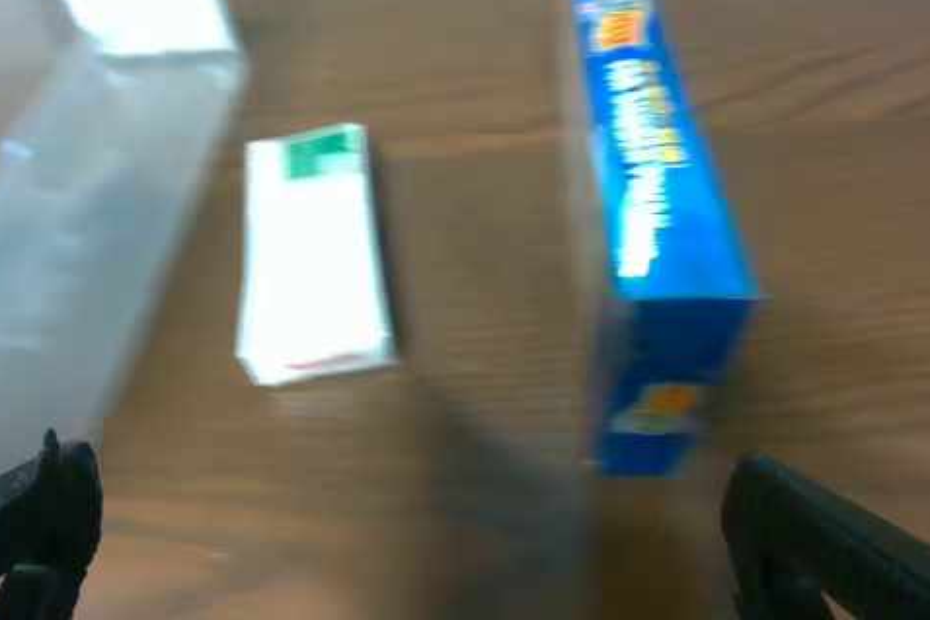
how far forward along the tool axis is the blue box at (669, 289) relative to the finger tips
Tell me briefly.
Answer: 39 mm along the approach axis.
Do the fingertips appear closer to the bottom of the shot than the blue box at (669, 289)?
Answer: Yes.
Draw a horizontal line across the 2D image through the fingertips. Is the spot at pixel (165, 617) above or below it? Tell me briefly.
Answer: The spot at pixel (165, 617) appears below the fingertips in the 2D image.
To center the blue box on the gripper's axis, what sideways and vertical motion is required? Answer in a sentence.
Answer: The move is 51 mm right and 16 mm up.
